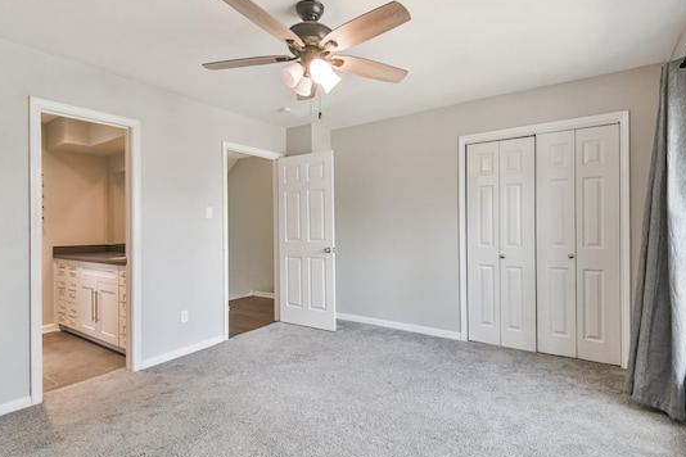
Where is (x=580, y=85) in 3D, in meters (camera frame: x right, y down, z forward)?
(1.98, -1.20, 3.24)

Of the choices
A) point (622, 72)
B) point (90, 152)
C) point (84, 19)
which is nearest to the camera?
point (84, 19)

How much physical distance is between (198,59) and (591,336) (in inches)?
150

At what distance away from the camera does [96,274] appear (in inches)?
144

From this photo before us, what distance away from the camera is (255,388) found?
2714 millimetres

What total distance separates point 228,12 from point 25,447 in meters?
2.59

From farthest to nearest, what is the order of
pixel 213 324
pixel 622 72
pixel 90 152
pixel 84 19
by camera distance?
pixel 90 152
pixel 213 324
pixel 622 72
pixel 84 19

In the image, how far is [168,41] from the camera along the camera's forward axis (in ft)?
7.86

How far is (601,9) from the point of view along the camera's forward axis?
2.16 metres

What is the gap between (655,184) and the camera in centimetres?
240

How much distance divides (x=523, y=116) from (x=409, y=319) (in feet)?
7.56

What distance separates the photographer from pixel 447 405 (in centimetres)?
249

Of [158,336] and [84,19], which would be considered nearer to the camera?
[84,19]

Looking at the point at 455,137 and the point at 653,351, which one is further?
the point at 455,137

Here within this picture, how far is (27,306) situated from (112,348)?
132cm

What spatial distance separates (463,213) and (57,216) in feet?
15.1

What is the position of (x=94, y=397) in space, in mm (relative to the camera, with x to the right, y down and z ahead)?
(-1718, 1166, 2581)

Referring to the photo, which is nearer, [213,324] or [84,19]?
[84,19]

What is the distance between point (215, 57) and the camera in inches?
103

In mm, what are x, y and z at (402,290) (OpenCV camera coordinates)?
(652, 684, 4205)

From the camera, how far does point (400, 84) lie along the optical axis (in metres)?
3.20

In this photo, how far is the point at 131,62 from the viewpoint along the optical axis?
2.69 metres

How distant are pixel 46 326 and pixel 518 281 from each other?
4.97 metres
